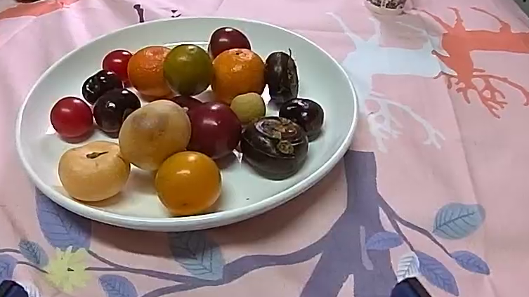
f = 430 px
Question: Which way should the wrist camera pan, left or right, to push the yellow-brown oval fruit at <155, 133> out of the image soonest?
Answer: right

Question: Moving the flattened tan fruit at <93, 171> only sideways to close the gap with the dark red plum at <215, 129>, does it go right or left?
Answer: right

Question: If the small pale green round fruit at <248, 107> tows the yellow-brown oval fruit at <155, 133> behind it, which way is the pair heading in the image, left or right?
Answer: right

